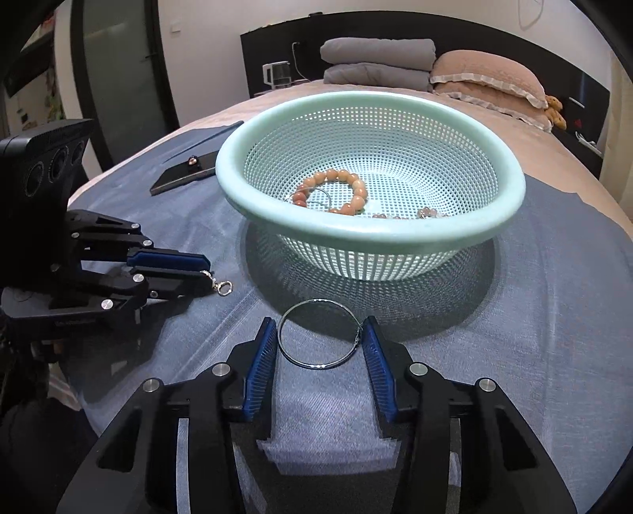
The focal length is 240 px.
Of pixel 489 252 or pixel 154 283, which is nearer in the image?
pixel 154 283

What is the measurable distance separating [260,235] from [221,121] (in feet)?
1.863

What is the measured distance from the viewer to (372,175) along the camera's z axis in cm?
22.5

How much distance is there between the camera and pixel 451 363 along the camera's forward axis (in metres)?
0.103

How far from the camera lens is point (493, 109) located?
2.475 feet

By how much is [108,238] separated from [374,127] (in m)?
0.250

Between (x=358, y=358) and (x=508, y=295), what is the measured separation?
111 millimetres

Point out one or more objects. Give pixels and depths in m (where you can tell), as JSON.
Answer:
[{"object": "bead bracelet", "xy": [358, 189]}, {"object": "blue cloth", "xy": [533, 336]}, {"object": "green basket", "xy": [510, 174], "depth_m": 0.099}, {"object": "wire hoop", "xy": [316, 365]}]

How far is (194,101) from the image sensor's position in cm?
139.7

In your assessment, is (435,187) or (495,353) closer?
(495,353)

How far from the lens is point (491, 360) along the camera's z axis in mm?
99

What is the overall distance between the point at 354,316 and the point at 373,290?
0.022 metres

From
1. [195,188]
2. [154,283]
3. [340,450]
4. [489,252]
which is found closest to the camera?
[340,450]

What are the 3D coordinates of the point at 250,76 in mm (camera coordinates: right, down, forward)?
(-592, -1667, 1650)

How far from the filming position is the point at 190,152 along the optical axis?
14.64 inches

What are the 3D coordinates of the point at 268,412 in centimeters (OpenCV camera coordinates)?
(-2.2, 7.0, 9.7)

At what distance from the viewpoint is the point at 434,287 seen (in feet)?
0.452

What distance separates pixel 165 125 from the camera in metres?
1.294
